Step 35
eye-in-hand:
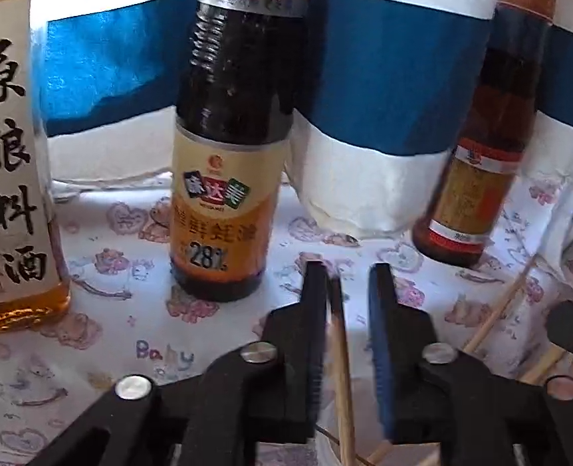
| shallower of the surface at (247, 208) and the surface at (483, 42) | surface at (483, 42) |
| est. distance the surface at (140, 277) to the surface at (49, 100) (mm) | 114 |
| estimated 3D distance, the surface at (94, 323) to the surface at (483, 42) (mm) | 239 |
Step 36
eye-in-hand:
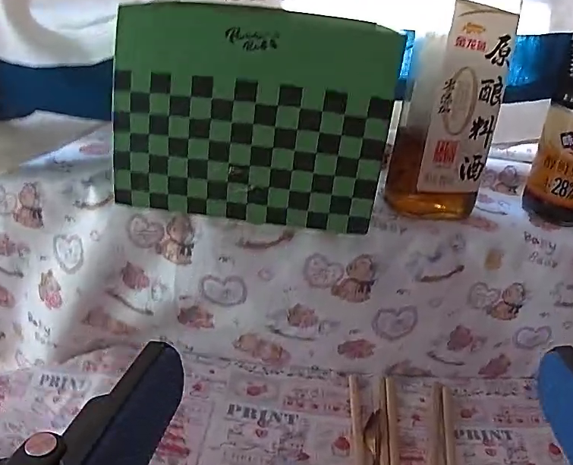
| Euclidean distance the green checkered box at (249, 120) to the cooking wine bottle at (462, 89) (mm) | 143 |
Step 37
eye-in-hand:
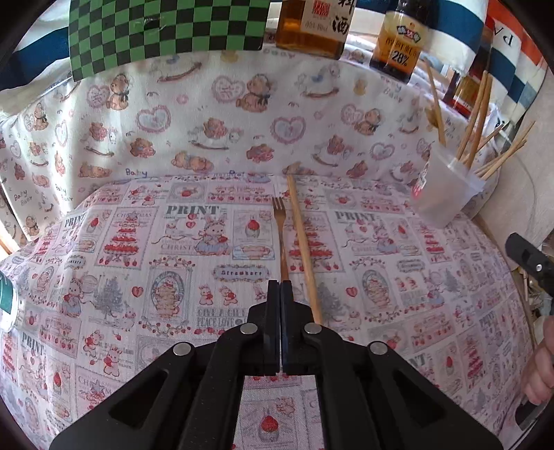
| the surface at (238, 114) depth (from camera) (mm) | 174 |
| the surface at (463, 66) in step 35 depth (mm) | 150 |
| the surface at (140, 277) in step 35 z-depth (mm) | 237 |
